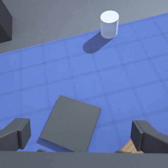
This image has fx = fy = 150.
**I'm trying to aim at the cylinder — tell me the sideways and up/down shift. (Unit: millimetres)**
right 39 mm; up 88 mm

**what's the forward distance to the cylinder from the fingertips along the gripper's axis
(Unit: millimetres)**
128 mm

